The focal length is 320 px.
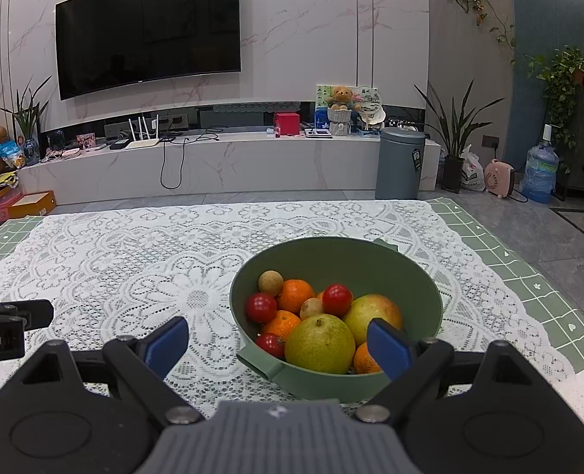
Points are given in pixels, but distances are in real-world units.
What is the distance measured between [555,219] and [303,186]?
1762mm

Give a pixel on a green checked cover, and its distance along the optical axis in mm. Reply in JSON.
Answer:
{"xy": [543, 299], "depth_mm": 381}

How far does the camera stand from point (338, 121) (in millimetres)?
1864

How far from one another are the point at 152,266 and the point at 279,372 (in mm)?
330

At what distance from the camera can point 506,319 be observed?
35.7 cm

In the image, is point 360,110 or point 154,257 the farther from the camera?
point 360,110

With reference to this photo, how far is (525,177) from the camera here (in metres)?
1.966

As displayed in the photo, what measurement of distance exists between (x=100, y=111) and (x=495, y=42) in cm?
283.6

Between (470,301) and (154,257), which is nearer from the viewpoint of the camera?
(470,301)

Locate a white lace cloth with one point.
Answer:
(132, 256)

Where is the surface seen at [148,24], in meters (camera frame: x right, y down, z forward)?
(-0.830, -1.270, 1.479)

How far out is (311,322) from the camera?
10.76 inches

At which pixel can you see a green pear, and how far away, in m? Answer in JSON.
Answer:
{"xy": [321, 343], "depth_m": 0.256}

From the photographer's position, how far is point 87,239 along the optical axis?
1.780 feet

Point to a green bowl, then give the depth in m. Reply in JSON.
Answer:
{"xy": [392, 265], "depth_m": 0.351}

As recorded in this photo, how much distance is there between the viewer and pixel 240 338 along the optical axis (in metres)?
0.343

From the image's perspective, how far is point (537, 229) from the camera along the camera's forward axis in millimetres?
1540

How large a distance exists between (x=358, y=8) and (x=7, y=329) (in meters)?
2.178

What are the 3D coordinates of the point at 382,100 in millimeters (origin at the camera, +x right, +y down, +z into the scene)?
(589, -885, 1922)

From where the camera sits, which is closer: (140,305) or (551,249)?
(140,305)

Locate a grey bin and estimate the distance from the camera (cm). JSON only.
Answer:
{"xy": [398, 163], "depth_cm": 162.0}

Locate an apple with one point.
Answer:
(370, 310)

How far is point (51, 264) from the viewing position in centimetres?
45.8
